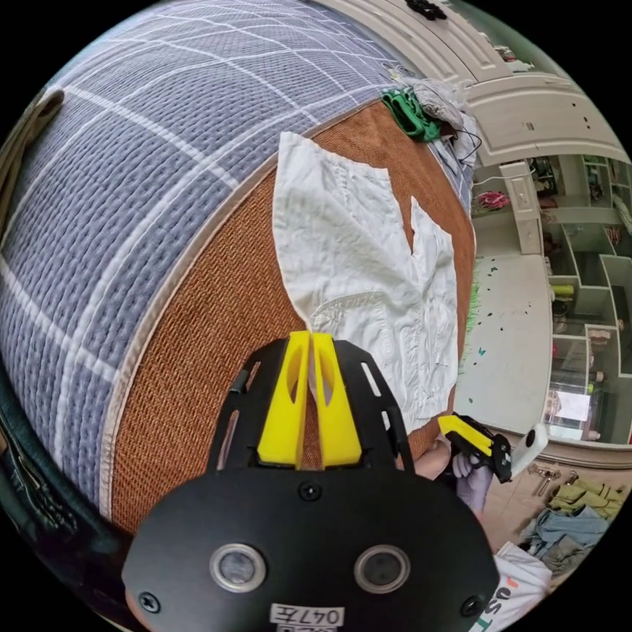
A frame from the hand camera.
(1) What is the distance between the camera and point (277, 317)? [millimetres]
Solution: Point (277, 317) sits about 229mm away.
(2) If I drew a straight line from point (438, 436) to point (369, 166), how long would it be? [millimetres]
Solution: Approximately 722mm.
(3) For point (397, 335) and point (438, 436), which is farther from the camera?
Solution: The more distant is point (438, 436).
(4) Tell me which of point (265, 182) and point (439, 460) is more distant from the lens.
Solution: Point (439, 460) is further away.
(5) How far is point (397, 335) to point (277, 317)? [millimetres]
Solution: About 221mm.
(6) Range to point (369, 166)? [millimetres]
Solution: Approximately 336mm.
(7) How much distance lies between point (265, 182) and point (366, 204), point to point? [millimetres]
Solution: Roughly 186mm.
